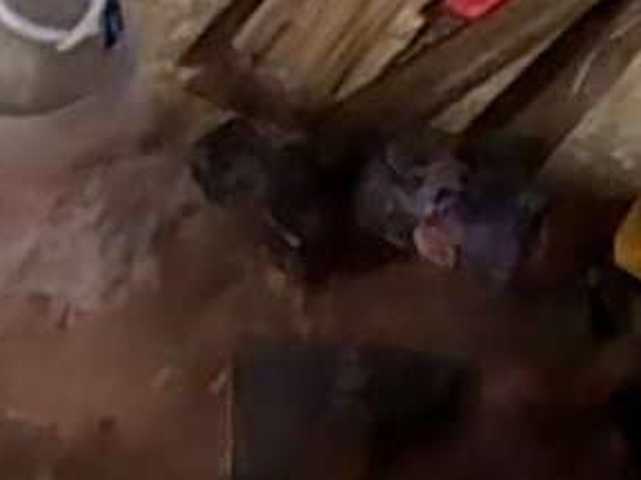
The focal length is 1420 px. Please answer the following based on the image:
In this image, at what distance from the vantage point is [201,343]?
2.496 ft

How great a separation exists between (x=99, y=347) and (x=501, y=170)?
0.228 metres

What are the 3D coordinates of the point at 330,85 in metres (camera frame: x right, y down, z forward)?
(0.006, -0.093, 0.860)

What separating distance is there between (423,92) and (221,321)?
0.617ft

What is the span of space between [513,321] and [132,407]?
20.2cm

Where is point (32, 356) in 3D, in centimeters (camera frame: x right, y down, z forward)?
(-14.4, 5.9, 76.3)

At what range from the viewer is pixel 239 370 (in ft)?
2.462

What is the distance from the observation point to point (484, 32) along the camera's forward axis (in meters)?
0.852

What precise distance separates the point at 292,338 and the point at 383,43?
227 mm

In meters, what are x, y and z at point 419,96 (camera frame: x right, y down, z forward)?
(0.059, -0.085, 0.840)

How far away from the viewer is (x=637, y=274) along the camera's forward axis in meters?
0.749

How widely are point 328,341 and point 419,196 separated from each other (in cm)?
9.2

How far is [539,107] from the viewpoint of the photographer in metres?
0.808

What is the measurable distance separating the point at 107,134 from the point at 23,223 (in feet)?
0.240

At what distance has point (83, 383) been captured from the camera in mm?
755

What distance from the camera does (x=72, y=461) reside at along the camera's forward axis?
2.375 ft

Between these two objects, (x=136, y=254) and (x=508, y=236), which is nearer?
(x=508, y=236)

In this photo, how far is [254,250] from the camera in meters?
0.782

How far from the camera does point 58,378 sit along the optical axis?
0.756 meters
